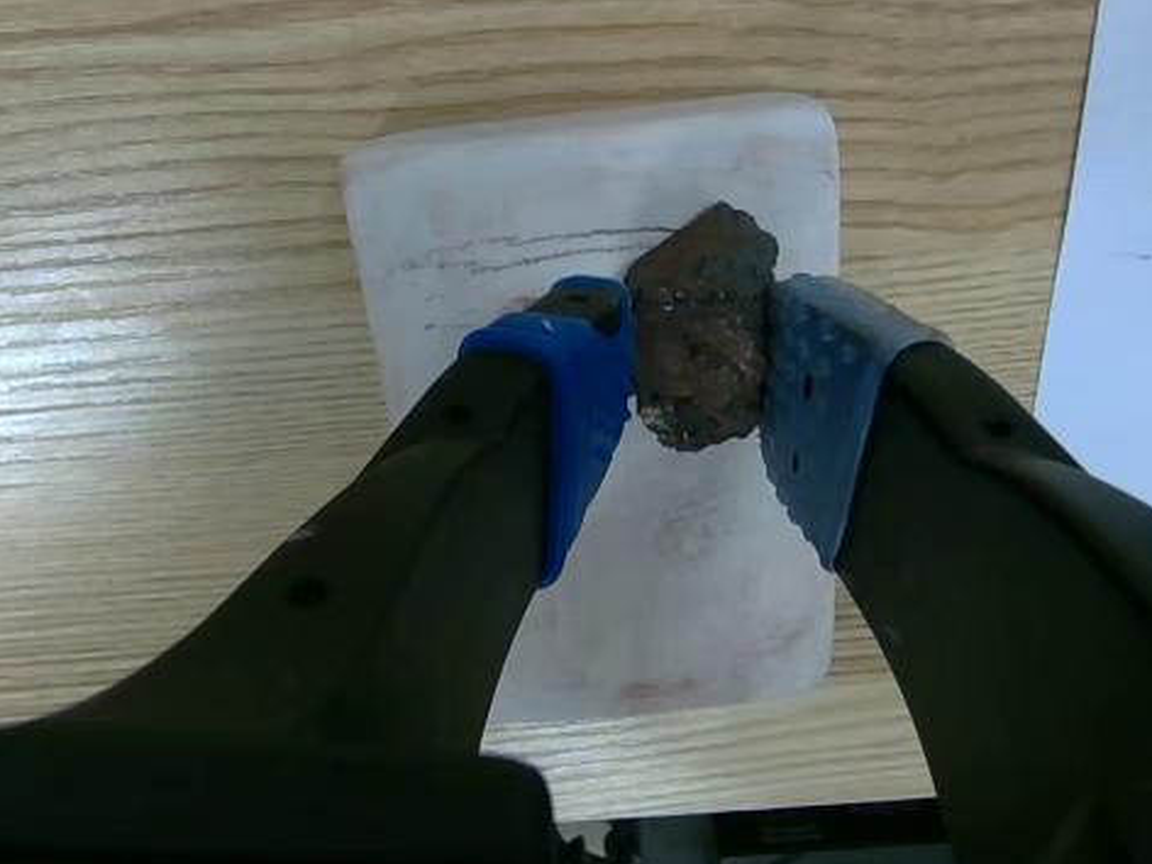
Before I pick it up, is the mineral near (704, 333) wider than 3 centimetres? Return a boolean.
false
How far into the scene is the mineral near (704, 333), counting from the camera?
Somewhere near 13.8 centimetres.
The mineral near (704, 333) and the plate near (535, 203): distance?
roughly 3.3 centimetres
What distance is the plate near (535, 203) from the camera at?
Somewhere near 12.2 centimetres.
